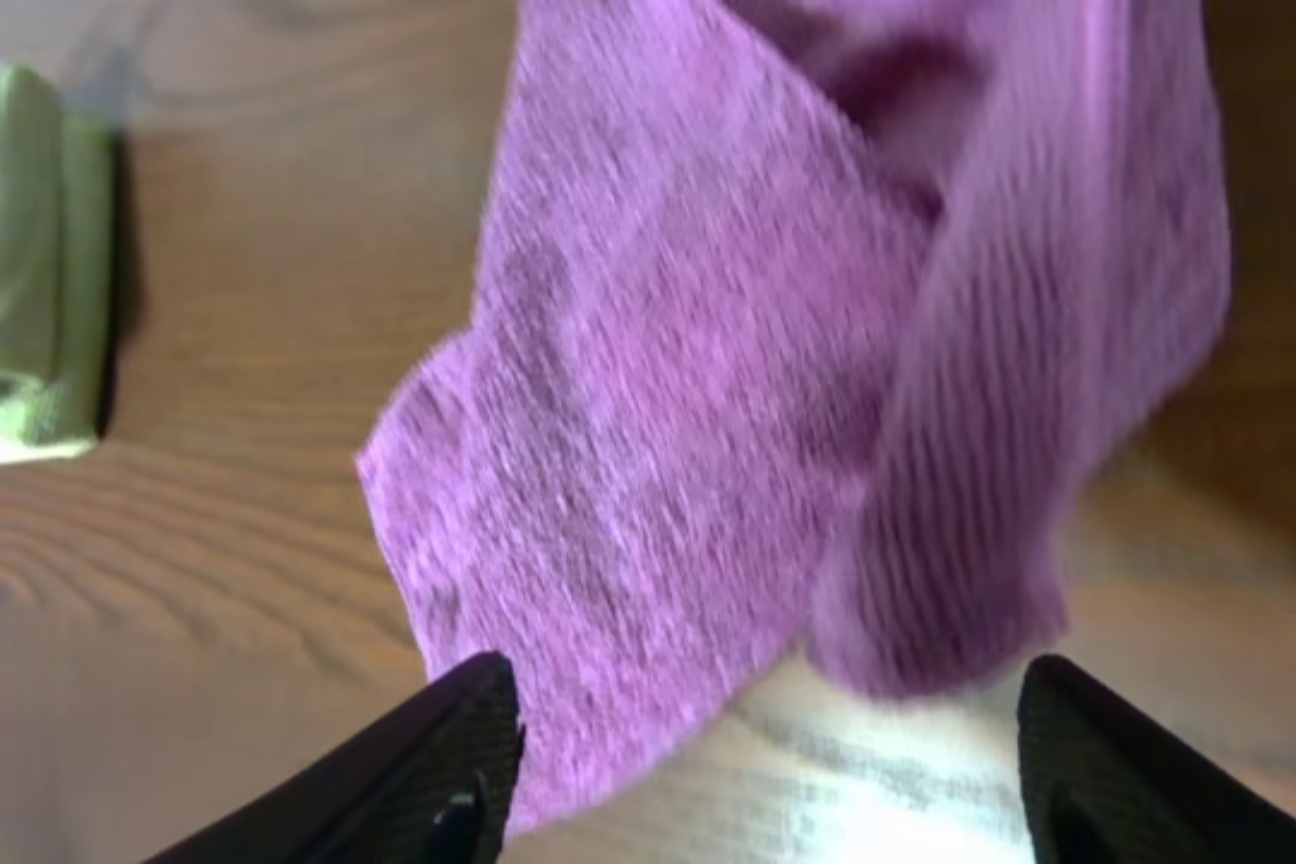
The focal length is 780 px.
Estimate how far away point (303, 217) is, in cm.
27.1
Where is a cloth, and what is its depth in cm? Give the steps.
Location: (56, 313)
Edge pixels: (56, 135), (56, 457)
Size in pixels = 457 - 135 = 322 px
True size ≈ 14.0 cm
Depth = focal length * true size / size in pixels = 780 * 14.0 / 322 = 33.9 cm
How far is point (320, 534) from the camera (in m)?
0.258
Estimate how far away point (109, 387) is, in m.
0.351
